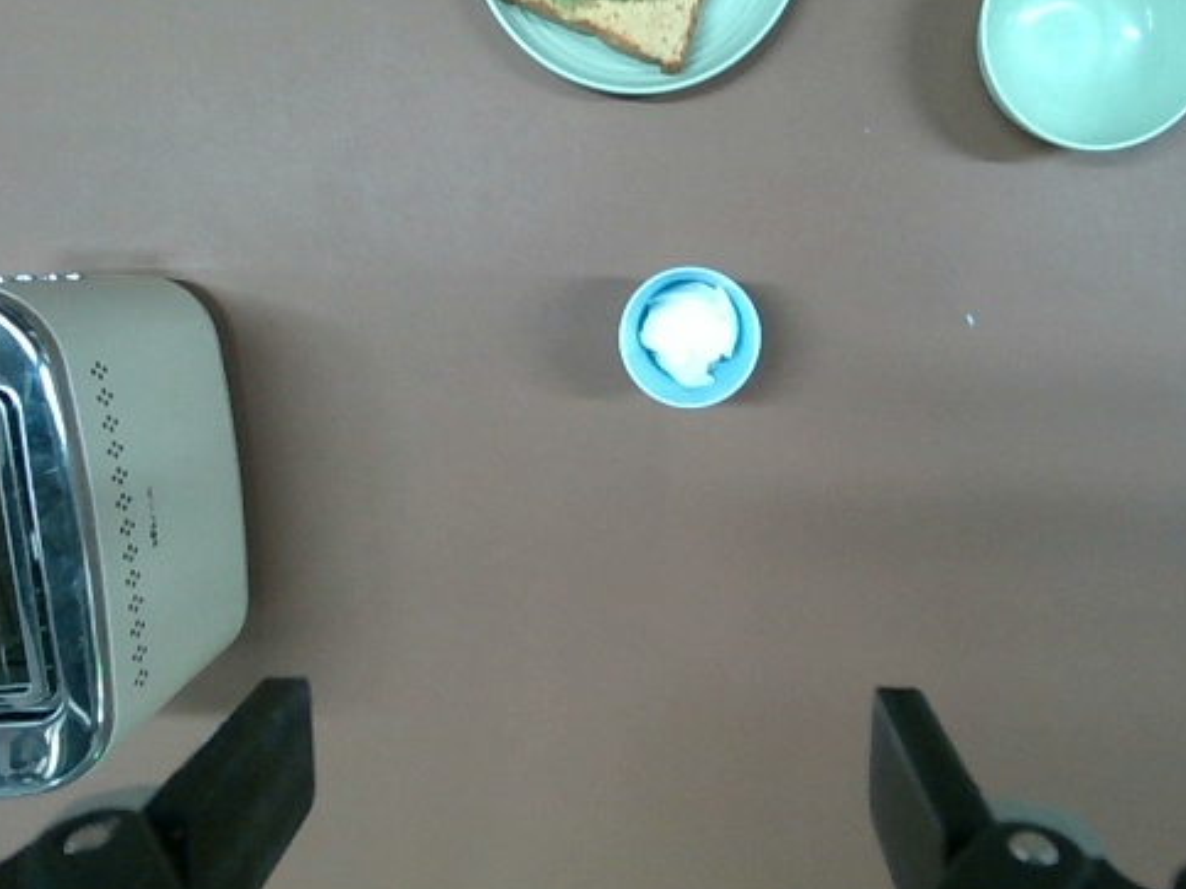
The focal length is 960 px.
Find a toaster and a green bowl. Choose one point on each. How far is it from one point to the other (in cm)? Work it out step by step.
Toaster: pixel (42, 411), depth ≈ 43.7 cm
Green bowl: pixel (1101, 23), depth ≈ 56.6 cm
Gap across the image ≈ 59.6 cm
Depth gap = 56.6 - 43.7 = 12.9 cm
Straight-line distance = sqrt(gap across the image^2 + depth gap^2) = sqrt(59.6^2 + 12.9^2) = 61.0 cm
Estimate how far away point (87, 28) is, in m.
0.58
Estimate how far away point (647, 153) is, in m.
0.59
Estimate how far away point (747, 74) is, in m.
0.58
